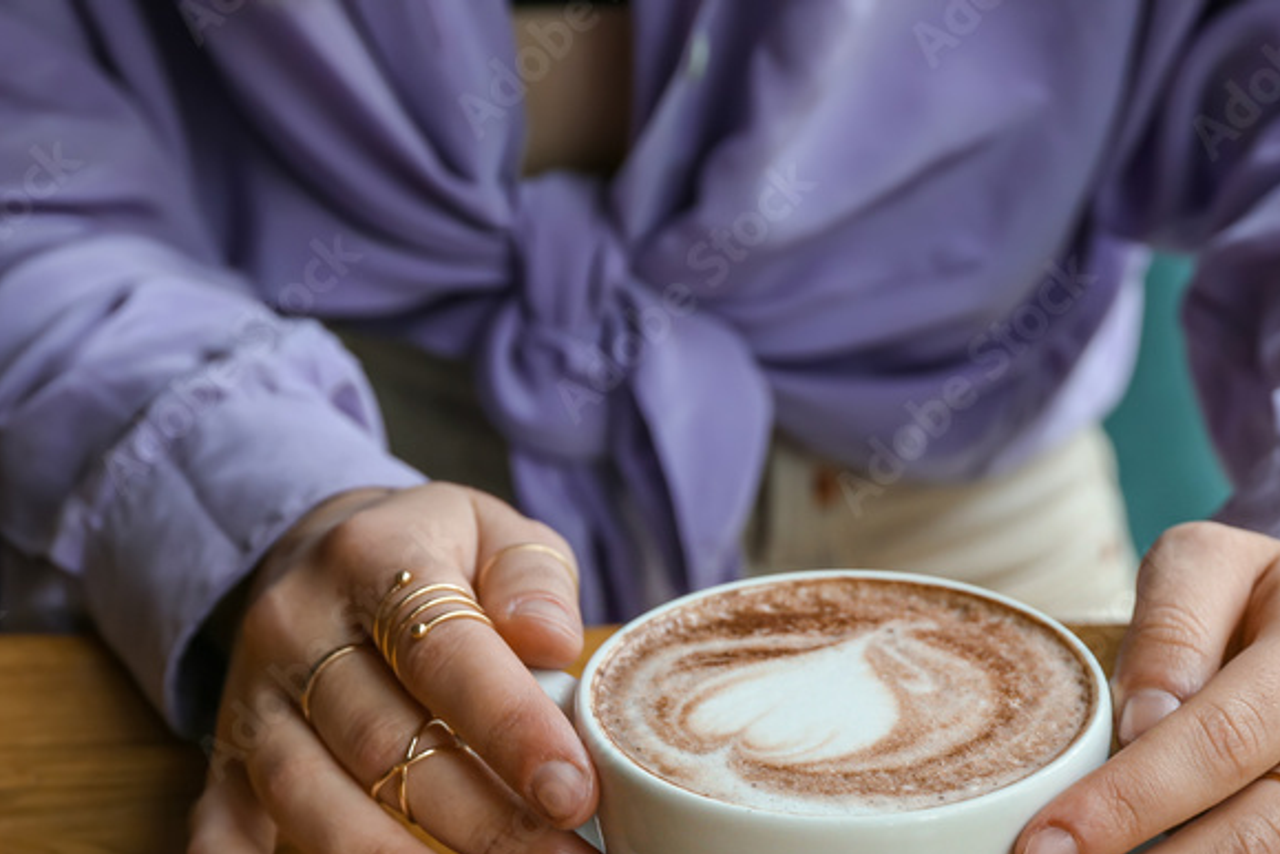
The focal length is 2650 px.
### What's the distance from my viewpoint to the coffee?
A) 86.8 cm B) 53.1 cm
B)

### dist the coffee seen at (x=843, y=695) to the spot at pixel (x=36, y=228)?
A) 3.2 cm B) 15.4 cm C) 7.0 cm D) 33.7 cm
D)

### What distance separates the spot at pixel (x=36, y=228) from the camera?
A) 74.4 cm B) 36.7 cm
A)

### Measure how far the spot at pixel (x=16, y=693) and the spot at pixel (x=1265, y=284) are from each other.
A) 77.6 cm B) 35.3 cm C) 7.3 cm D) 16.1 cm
B)

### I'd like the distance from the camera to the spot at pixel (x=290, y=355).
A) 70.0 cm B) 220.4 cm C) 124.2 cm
A)

